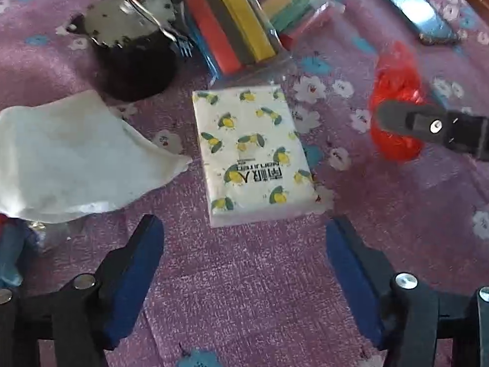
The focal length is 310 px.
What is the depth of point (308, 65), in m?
0.229
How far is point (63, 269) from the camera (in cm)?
12.9
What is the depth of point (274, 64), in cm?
22.1
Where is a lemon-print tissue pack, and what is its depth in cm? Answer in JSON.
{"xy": [256, 172], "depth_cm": 17.2}
